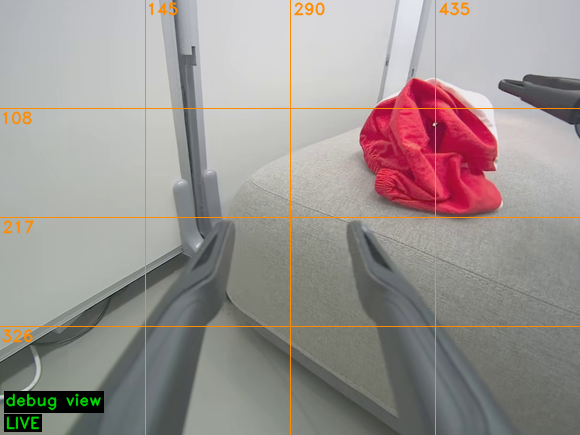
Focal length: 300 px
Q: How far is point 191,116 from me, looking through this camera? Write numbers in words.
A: Six hundred twenty-one millimetres.
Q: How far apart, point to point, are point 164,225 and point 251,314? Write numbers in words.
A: Three hundred two millimetres.
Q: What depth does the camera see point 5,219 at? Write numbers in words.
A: Four hundred eighteen millimetres.
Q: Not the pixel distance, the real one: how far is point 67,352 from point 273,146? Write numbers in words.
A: Six hundred seventy millimetres.
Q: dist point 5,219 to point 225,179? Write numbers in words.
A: Four hundred thirty-four millimetres.
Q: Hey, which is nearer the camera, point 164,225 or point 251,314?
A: Point 251,314.
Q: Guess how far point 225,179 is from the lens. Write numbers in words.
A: Seven hundred sixty-five millimetres.
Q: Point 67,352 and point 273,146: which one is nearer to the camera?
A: Point 67,352.
